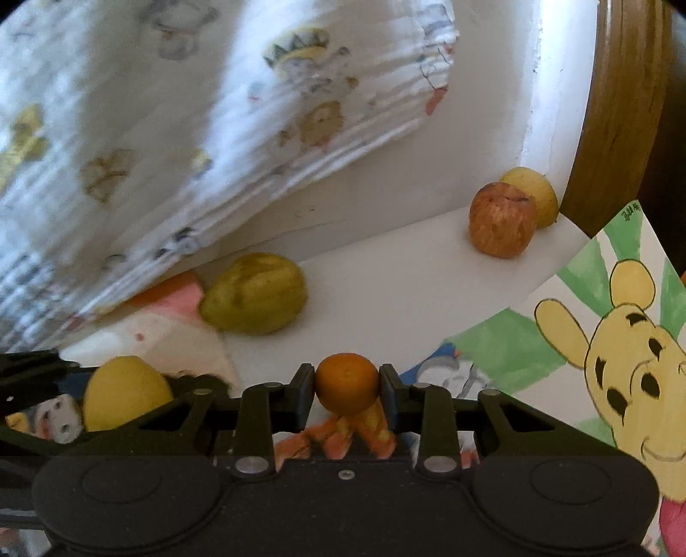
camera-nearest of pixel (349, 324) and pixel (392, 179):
Pixel (349, 324)
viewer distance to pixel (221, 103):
5.5 inches
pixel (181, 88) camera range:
4.9 inches
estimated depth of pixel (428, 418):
3.1 inches
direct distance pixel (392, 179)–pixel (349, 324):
4.9 inches
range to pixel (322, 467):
2.2 inches
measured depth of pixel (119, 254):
6.4 inches
